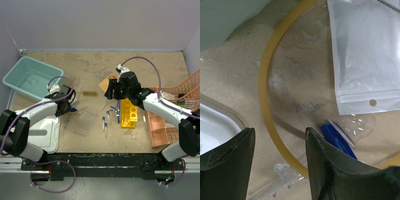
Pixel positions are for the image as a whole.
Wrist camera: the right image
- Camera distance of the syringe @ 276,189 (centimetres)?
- Roughly 19.1 centimetres.
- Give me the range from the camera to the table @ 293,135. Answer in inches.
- Roughly 7.0 inches.
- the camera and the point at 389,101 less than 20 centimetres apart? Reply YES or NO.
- YES.
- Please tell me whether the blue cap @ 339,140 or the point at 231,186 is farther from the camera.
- The blue cap @ 339,140.
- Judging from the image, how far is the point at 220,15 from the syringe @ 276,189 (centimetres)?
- Roughly 17.7 centimetres.
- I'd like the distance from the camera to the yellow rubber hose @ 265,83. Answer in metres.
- Roughly 0.160 metres.
